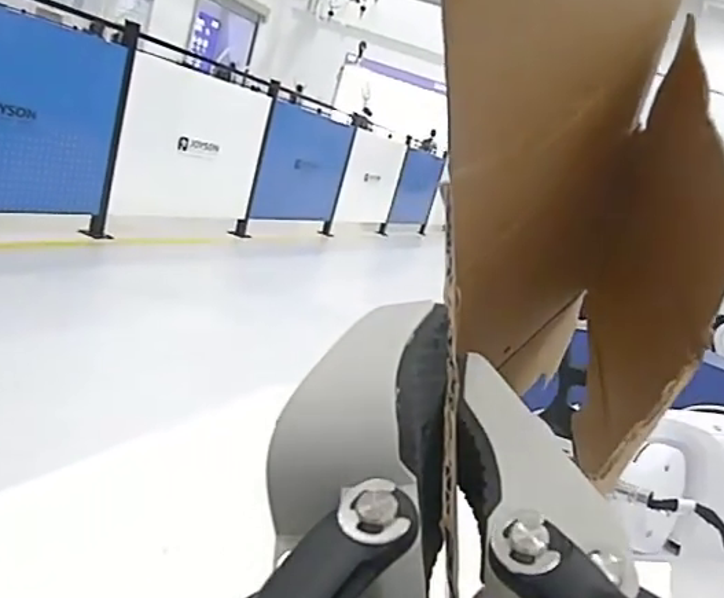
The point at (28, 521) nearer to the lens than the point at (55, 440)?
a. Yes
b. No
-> a
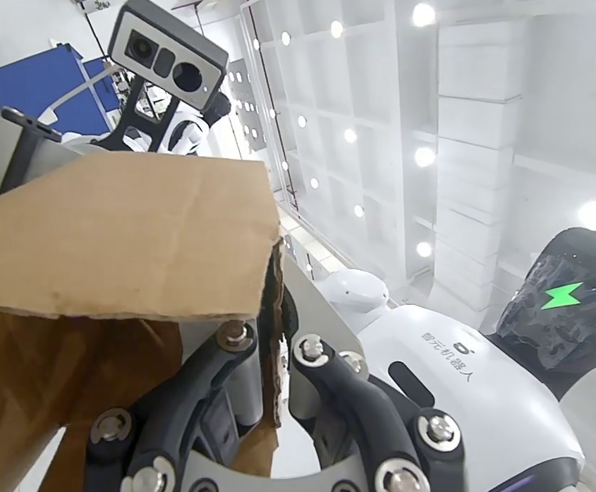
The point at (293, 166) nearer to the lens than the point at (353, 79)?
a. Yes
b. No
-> b
